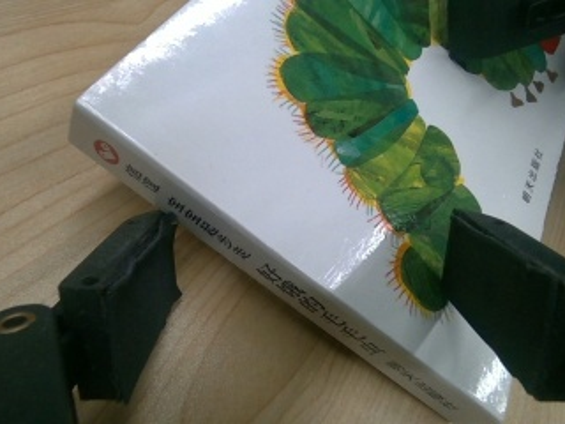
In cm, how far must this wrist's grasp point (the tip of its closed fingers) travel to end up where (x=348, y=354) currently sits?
3.8

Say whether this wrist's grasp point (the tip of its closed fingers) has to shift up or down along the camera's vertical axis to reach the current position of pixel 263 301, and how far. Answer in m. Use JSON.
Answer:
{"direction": "down", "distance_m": 0.019}

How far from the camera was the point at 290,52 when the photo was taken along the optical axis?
3.74 inches

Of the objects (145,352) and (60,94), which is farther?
(60,94)

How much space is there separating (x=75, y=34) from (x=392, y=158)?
12.5 centimetres

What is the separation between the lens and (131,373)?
0.067 metres

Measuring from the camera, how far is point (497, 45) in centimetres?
12.6

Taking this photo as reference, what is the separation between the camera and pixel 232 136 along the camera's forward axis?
0.273ft

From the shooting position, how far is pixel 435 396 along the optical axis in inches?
3.79

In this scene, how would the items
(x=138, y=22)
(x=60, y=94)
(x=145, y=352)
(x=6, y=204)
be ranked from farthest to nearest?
(x=138, y=22) > (x=60, y=94) > (x=6, y=204) > (x=145, y=352)

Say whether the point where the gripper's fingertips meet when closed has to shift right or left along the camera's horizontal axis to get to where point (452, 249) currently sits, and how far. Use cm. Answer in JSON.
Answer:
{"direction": "right", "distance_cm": 3.4}

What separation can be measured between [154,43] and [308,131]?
0.039 m

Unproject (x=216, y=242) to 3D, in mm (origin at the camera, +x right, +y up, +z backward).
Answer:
(-15, -7, -86)

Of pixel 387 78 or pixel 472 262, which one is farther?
pixel 387 78

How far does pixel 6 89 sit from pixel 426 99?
0.130 meters

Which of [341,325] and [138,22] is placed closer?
[341,325]

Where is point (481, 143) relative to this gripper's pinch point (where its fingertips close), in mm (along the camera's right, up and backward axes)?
(57, 29, -9)

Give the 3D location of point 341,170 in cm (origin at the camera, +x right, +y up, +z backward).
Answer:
(1.4, 1.0, -9.2)

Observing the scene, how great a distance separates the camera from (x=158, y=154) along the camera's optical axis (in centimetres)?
7.6

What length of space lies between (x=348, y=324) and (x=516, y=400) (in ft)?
0.245

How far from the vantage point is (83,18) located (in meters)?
0.146

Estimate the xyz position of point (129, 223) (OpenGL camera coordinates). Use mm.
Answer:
(-33, -2, -82)

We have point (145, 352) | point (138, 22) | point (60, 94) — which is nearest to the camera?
point (145, 352)

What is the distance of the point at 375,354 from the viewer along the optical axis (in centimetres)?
9.3

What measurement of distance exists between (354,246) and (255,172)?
2.8 centimetres

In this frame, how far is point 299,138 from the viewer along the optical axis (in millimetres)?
90

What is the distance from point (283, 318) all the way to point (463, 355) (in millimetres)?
48
